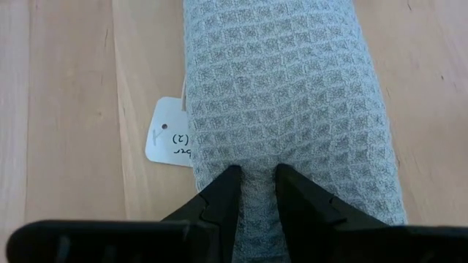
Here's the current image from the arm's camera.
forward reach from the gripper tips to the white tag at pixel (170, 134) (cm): 1.6
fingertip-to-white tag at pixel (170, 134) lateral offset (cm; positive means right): -4.4
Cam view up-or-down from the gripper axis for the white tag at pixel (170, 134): up
